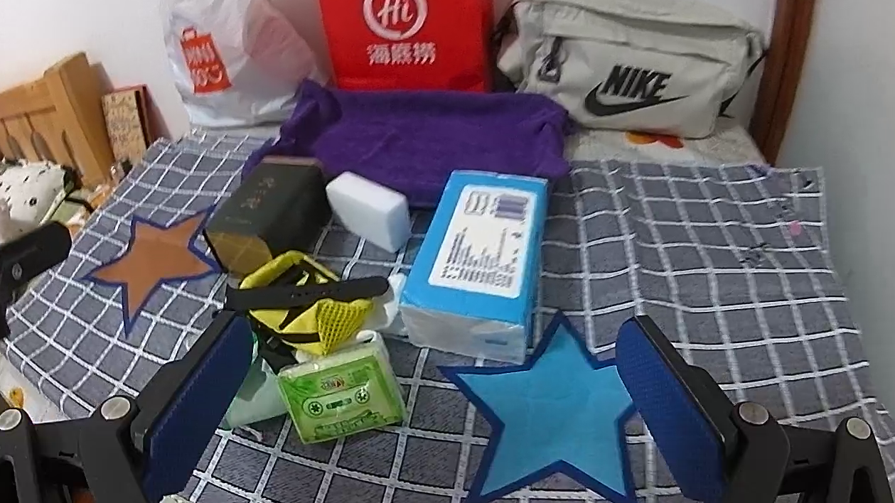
A horizontal scan of the image sees the green tissue pack seen at [345, 393] before the blue star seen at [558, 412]. At which edge, left or right, does the scan finish? -> right
Suppose the blue star and the white sponge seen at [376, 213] swapped spots. In the image, which side of the blue star would the white sponge then be on: right or left? -> right
